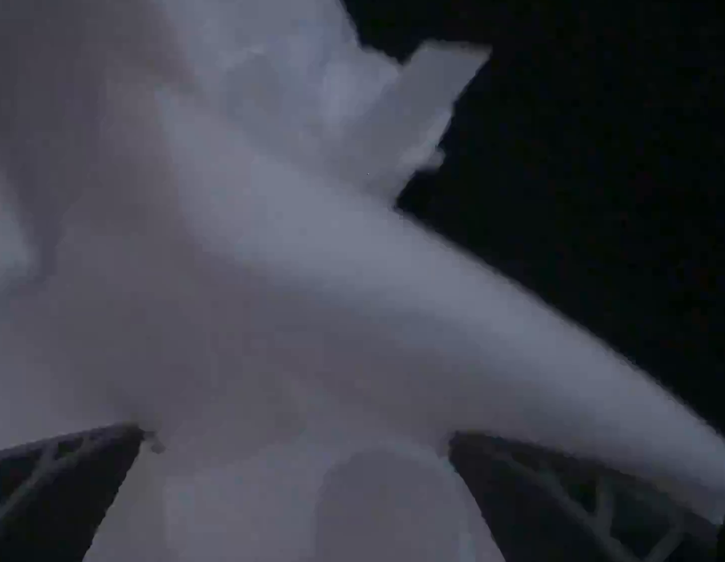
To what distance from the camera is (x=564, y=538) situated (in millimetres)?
79

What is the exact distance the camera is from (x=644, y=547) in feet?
0.24

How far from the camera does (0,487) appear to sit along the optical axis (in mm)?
70

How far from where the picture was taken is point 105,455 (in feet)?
0.33

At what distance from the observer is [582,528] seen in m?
0.07
